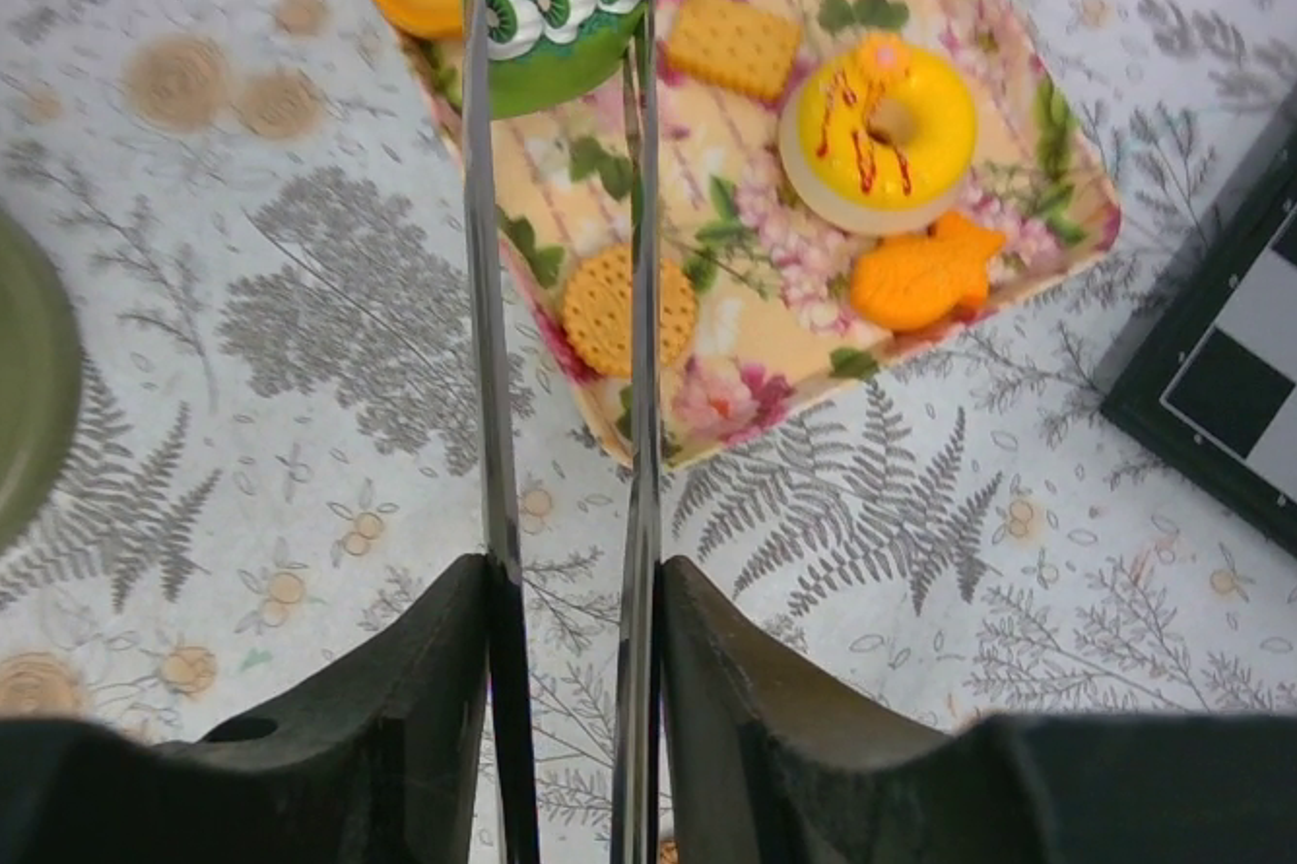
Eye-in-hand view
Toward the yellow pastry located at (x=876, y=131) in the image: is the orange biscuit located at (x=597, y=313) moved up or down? up
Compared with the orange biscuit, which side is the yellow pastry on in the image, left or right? right
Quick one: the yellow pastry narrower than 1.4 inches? nope
